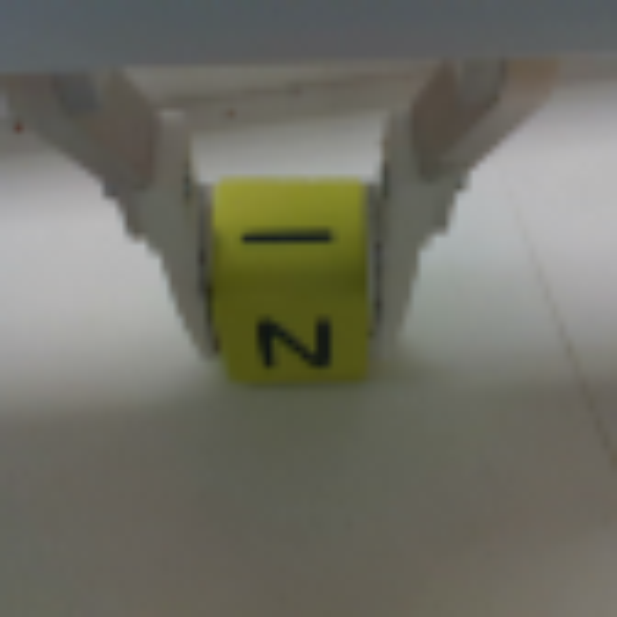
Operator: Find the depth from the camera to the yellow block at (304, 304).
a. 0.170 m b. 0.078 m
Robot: a
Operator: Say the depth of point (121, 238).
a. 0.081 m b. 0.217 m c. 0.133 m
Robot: b
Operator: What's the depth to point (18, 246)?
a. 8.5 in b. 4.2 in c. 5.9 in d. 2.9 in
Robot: a
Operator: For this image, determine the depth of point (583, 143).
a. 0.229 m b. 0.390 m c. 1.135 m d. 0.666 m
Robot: a
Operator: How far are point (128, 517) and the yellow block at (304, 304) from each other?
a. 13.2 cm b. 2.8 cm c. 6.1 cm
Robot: c
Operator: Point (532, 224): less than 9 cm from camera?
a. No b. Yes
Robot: a
